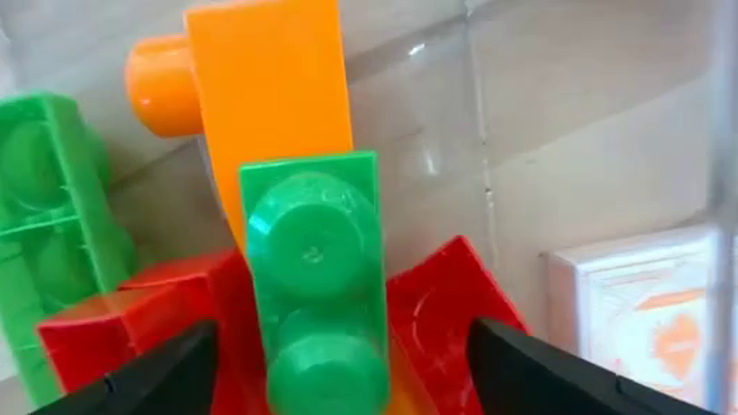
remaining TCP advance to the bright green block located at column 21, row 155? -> ~2.6 centimetres
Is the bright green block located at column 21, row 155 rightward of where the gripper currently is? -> no
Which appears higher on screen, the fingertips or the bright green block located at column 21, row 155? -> the bright green block located at column 21, row 155
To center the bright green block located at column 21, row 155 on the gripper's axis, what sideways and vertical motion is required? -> 8.6 centimetres to the left / 3.9 centimetres up
